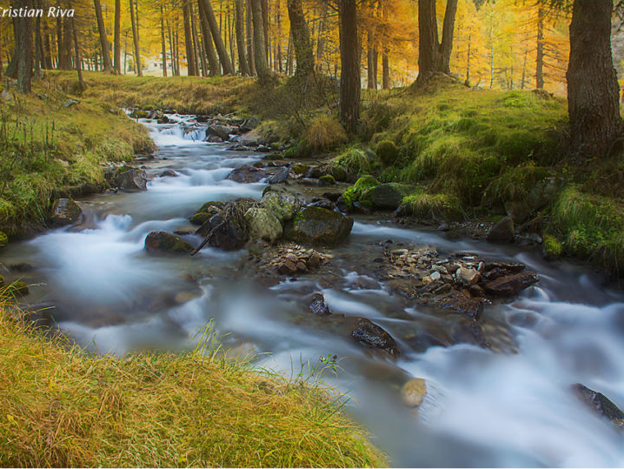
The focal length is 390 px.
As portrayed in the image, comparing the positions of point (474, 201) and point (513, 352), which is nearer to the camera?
point (513, 352)

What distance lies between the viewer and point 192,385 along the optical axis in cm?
254

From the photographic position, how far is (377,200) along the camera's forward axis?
8.47m

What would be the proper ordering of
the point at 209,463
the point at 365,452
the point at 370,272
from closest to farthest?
the point at 209,463 < the point at 365,452 < the point at 370,272

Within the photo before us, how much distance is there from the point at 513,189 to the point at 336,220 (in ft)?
10.6

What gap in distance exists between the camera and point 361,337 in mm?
4220

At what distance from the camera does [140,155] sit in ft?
46.0

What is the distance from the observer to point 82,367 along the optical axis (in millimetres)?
2667

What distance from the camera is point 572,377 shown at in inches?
160

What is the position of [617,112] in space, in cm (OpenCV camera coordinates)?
(499, -199, 641)

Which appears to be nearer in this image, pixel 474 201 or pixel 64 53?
pixel 474 201

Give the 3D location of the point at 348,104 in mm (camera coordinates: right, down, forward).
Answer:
(1220, -4276, 12964)

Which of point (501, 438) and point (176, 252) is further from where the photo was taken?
point (176, 252)

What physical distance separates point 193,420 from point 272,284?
3.39 meters

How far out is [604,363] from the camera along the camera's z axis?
4.29m

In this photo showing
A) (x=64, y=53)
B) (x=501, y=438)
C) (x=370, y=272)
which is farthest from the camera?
(x=64, y=53)

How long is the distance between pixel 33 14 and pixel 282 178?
12.0 metres

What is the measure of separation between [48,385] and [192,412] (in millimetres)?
894

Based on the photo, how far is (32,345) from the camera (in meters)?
2.90

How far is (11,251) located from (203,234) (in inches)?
116

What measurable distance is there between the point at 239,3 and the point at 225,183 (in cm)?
2019

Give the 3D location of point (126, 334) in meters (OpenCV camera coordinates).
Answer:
(-2.09, 1.12, 4.42)

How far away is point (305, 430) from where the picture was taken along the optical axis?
2187 mm
